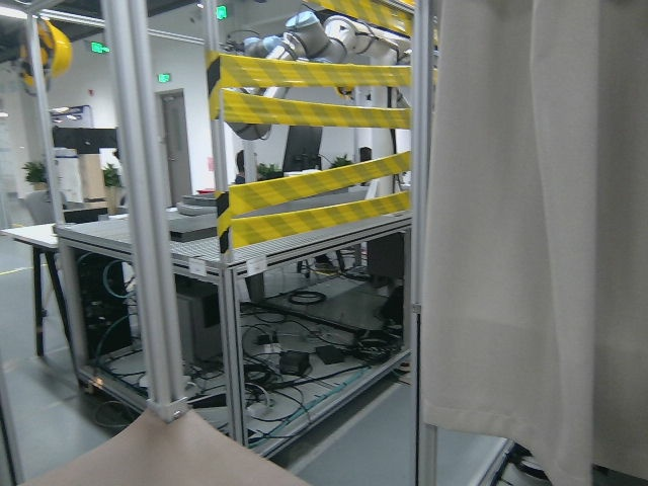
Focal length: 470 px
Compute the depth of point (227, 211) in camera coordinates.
approximately 49.3 in

